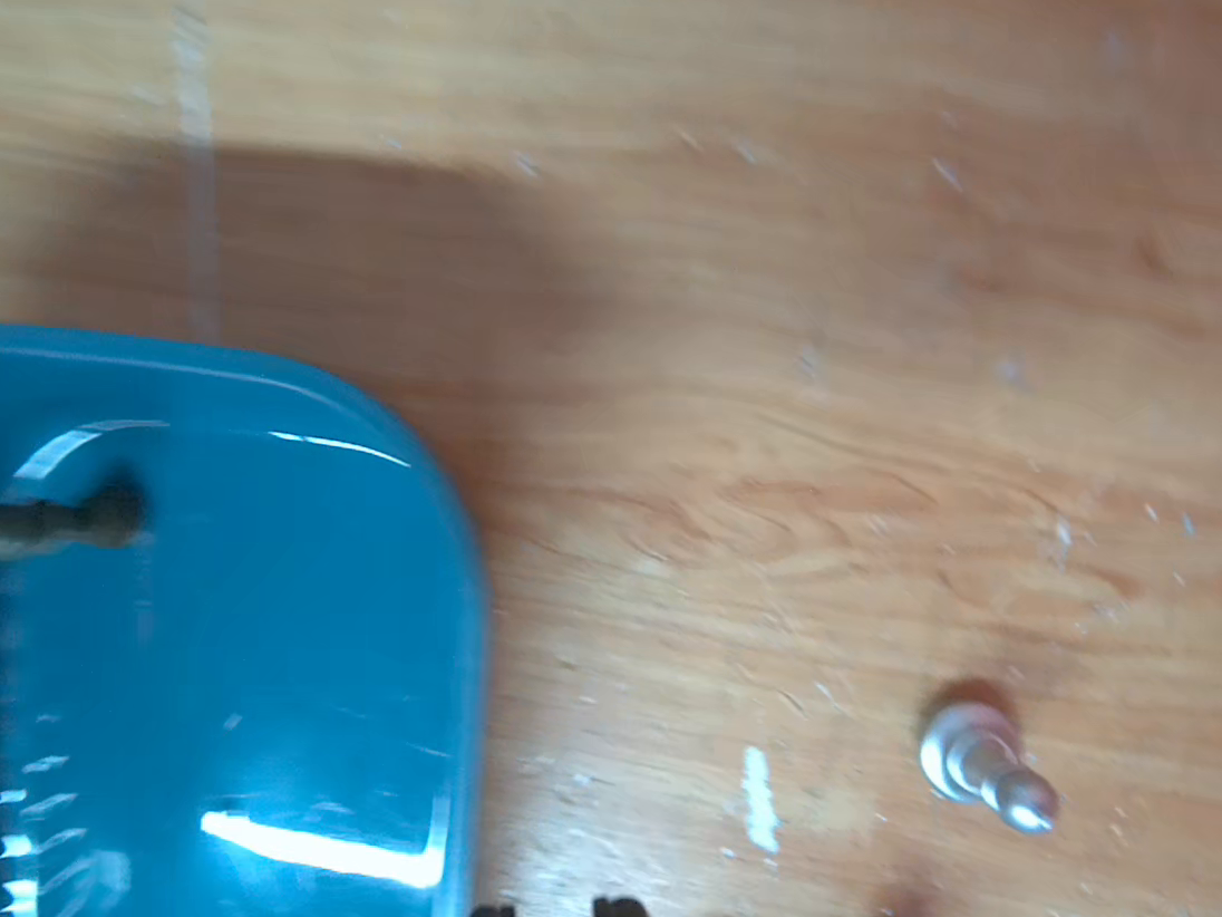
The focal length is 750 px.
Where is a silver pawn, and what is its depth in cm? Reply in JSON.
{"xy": [970, 744], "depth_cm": 19.1}
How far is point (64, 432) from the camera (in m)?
0.217
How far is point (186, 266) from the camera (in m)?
0.214
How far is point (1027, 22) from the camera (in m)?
0.186
